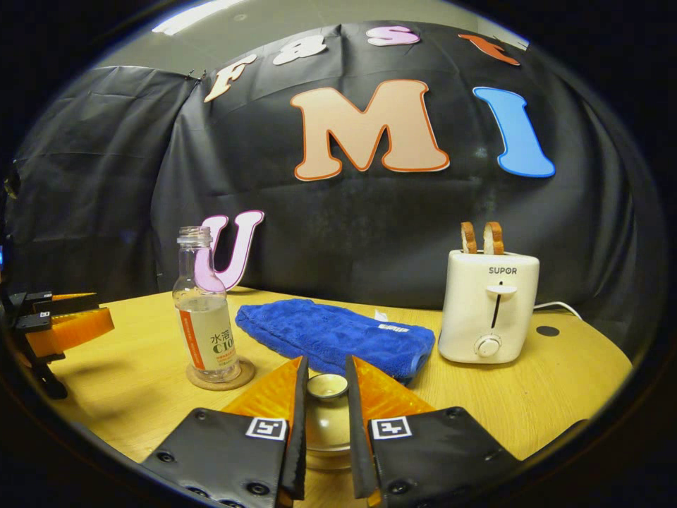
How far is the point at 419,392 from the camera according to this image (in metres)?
0.204

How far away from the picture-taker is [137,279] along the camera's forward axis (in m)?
0.717

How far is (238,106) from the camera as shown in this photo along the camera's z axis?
643 millimetres

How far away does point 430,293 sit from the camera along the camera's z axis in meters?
0.510

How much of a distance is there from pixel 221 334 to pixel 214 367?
1.89 inches

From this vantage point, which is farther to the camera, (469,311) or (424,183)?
(424,183)

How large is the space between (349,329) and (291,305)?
0.141m

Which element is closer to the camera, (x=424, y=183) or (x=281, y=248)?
(x=424, y=183)

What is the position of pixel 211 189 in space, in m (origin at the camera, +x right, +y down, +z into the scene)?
(-0.484, -0.285, 0.736)

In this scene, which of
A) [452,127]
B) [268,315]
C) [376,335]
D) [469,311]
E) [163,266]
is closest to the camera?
[469,311]

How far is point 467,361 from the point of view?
24.0 cm

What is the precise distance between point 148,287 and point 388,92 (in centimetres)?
130.6

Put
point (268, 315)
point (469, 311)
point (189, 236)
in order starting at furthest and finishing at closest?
1. point (268, 315)
2. point (469, 311)
3. point (189, 236)

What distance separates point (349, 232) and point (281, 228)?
20.9cm

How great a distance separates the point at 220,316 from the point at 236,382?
97 millimetres

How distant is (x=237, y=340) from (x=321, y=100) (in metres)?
0.706

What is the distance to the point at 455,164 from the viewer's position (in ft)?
1.422

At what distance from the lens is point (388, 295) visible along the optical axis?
55.6cm

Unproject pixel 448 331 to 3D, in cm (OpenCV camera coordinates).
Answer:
(15.5, 12.0, 27.1)

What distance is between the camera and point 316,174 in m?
0.561

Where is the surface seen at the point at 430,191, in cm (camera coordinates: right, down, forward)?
(21.1, -16.2, 47.0)

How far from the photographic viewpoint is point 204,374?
195 mm
